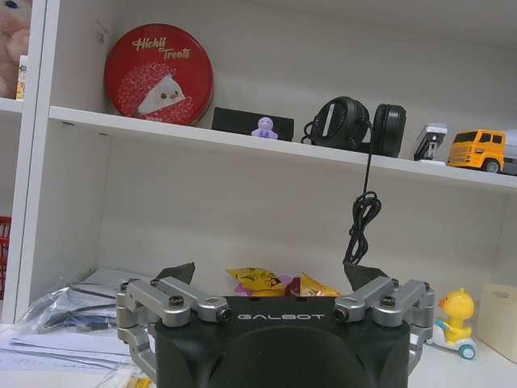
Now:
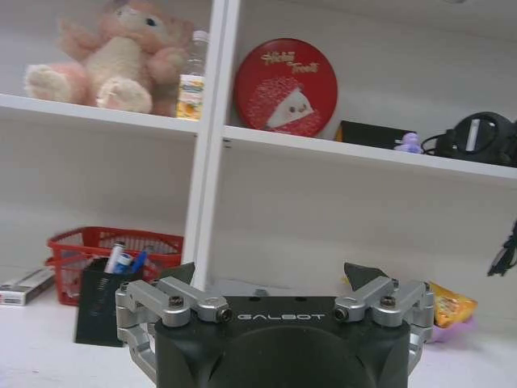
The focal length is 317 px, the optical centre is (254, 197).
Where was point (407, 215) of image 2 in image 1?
[299, 207]
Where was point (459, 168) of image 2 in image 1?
[298, 152]
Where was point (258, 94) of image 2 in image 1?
[128, 80]
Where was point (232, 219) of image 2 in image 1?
[117, 208]
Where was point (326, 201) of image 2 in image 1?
[213, 191]
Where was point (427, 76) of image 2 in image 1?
[318, 65]
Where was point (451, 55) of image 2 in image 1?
[343, 44]
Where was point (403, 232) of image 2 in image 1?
[295, 224]
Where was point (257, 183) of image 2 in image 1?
[142, 172]
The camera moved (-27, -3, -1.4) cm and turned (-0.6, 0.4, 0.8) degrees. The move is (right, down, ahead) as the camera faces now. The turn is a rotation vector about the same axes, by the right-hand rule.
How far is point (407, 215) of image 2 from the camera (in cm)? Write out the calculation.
Same point in image 1: (299, 207)
Lens distortion: small
Without the rotation = (299, 207) rotated by (0.6, -0.4, -0.8) degrees = (297, 203)
Parallax in x = 297 - 407 = -110 px
Pixels from centre = 297 - 254 = 43 px
Depth = (focal length * move right - pixels from centre * move ahead) / parallax = (317 * (-27) - 43 * (-1.4)) / (-110) = (-8559 - (-60.2)) / (-110) = -8498.8 / (-110) = 77.3 cm
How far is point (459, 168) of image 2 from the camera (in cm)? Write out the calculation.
Same point in image 1: (298, 152)
Lens distortion: small
Without the rotation = (298, 152) rotated by (0.6, -0.4, -0.8) degrees = (295, 148)
Parallax in x = 295 - 459 = -164 px
Pixels from centre = 295 - 254 = 41 px
Depth = (focal length * move right - pixels from centre * move ahead) / parallax = (317 * (-27) - 41 * (-1.4)) / (-164) = (-8559 - (-57.4)) / (-164) = -8501.6 / (-164) = 51.8 cm
